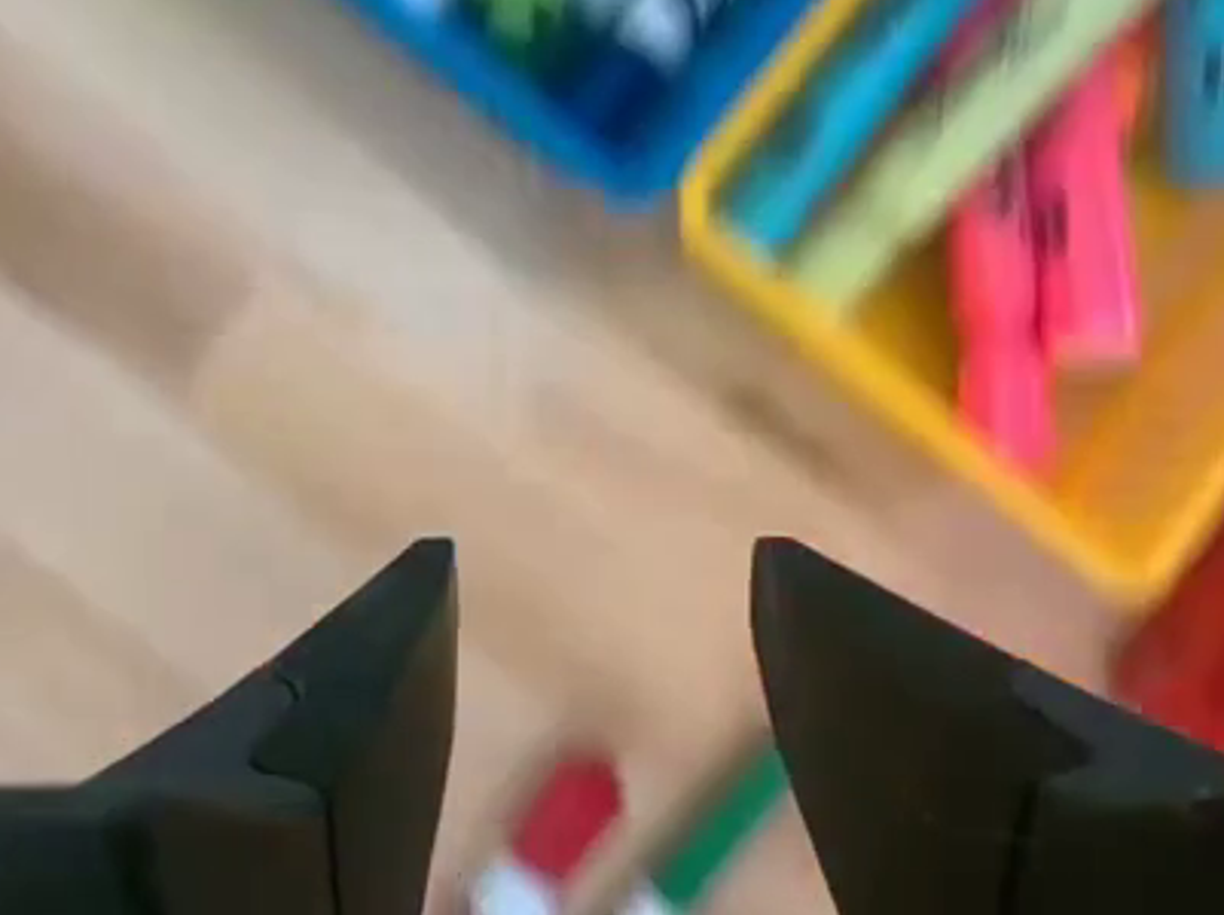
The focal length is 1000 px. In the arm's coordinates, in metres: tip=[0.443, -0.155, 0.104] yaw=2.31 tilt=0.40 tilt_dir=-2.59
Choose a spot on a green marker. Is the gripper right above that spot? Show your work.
Green marker: pixel (666, 898)
Spot straight below the gripper: (517, 504)
Offset right in the image ≈ 0.034 m
Offset up in the image ≈ -0.086 m
Image right, in the arm's axes = (cos(yaw), sin(yaw)) = (cos(2.31), sin(2.31)) = (-0.674, 0.739)
Image up, in the arm's axes = (-sin(yaw), cos(yaw)) = (-0.739, -0.674)
Move = offset right · image right + offset up · image up = 0.034 · (-0.674, 0.739) + (-0.086) · (-0.739, -0.674) = (0.041, 0.083) m
Target = tip + move = (0.443, -0.155) + (0.041, 0.083) = (0.484, -0.072) m
Distance to move = √(0.041² + 0.083²) = 0.093 m
Lined up (within 0.02 m)? 0.093 ≥ 0.02, so no
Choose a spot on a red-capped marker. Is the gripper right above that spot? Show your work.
Red-capped marker: pixel (572, 818)
Spot straight below the gripper: (517, 504)
Offset right in the image ≈ 0.012 m
Offset up in the image ≈ -0.066 m
Image right, in the arm's axes = (cos(yaw), sin(yaw)) = (cos(2.31), sin(2.31)) = (-0.674, 0.739)
Image up, in the arm's axes = (-sin(yaw), cos(yaw)) = (-0.739, -0.674)
Move = offset right · image right + offset up · image up = 0.012 · (-0.674, 0.739) + (-0.066) · (-0.739, -0.674) = (0.041, 0.053) m
Target = tip + move = (0.443, -0.155) + (0.041, 0.053) = (0.484, -0.102) m
Distance to move = √(0.041² + 0.053²) = 0.067 m
Lined up (within 0.02 m)? 0.067 ≥ 0.02, so no
